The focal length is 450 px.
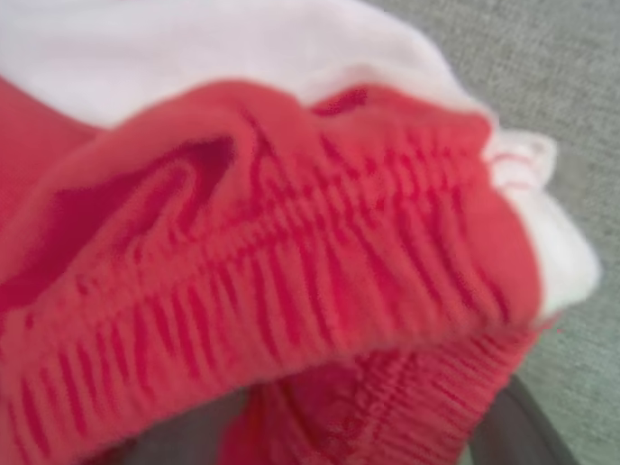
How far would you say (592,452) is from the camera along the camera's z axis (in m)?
0.087

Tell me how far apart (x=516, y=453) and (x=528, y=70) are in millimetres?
70

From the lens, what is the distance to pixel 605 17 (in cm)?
8.3

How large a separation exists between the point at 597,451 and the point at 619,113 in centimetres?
6.8

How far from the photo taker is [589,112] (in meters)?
0.084

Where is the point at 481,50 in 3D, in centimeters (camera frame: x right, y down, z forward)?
(3.4, -3.6, 8.9)

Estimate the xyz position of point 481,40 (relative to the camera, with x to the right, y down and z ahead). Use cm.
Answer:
(3.4, -3.8, 8.9)

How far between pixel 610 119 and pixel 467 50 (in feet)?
0.100

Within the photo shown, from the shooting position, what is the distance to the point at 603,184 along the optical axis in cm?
8.4

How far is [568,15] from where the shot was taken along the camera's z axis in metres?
0.084

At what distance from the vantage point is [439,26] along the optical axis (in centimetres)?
9.1

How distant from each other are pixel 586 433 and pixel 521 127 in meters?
0.064

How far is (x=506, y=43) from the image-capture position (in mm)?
87

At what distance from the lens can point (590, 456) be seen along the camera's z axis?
87mm

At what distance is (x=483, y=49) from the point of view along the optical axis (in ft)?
0.291

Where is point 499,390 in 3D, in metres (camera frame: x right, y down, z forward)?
(0.033, 0.027, 0.074)
